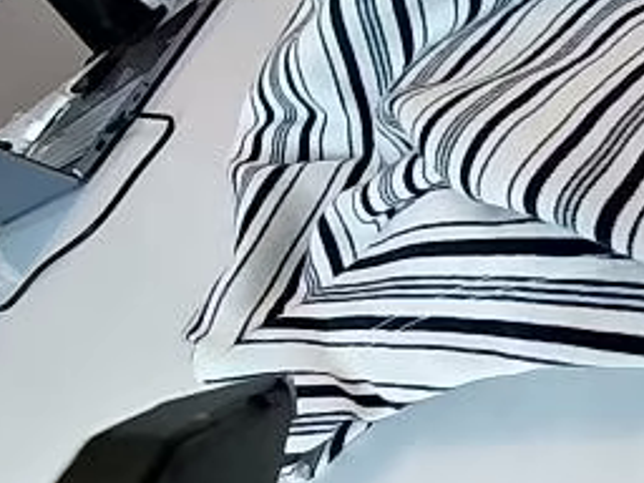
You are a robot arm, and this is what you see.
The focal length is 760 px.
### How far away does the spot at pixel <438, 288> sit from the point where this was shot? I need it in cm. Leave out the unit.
20.5

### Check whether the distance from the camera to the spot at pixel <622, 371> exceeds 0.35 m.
no

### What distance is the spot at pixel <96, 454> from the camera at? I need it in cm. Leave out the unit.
7.5

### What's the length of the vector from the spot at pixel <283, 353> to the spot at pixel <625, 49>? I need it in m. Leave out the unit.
0.134

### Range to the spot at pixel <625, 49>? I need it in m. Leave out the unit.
0.206

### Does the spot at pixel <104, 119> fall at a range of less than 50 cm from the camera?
no

